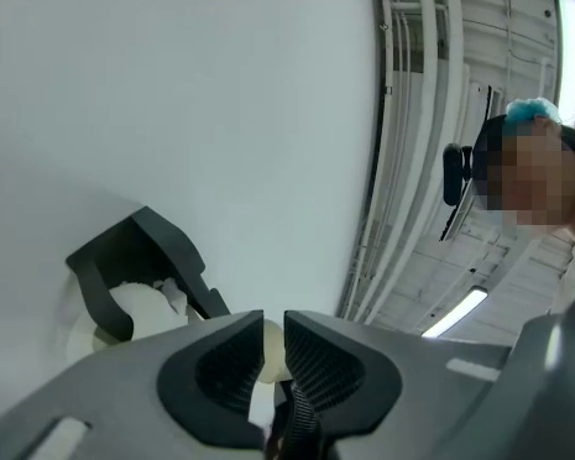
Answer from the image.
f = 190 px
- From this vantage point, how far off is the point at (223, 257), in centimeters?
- 30.7 cm
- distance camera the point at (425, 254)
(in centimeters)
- 192.2 cm
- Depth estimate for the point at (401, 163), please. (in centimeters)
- 137.0 cm
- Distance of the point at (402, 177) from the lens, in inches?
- 56.5 in
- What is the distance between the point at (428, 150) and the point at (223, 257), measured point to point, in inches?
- 61.9 in
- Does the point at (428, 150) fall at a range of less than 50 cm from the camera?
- No
